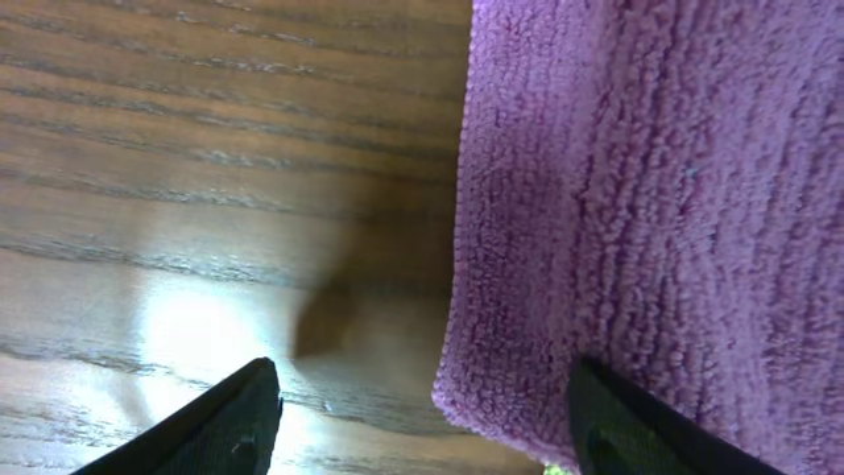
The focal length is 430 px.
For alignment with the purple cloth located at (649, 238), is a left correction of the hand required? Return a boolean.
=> false
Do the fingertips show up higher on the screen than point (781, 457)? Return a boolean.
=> True.
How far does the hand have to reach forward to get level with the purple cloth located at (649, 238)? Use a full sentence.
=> The forward distance from the fingertips along the tool axis to the purple cloth located at (649, 238) is 0.005 m.
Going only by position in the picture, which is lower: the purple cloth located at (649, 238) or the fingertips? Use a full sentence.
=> In the picture, the fingertips appear lower than the purple cloth located at (649, 238).
